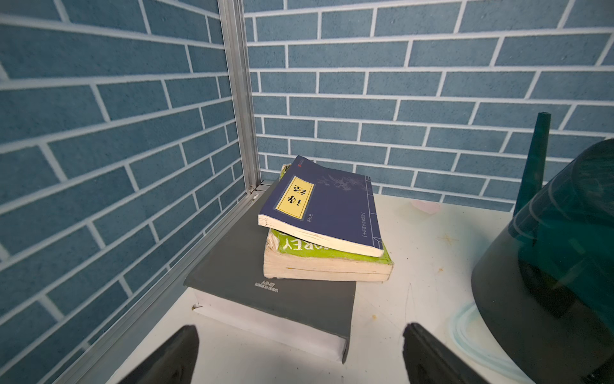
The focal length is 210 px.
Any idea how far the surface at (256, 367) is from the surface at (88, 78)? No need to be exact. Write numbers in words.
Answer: thirty-two centimetres
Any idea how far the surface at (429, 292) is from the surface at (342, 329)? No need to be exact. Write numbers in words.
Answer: fourteen centimetres
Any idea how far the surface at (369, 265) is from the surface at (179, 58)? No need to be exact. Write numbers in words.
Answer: thirty-eight centimetres
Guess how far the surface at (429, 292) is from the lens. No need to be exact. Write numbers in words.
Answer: twenty-six centimetres
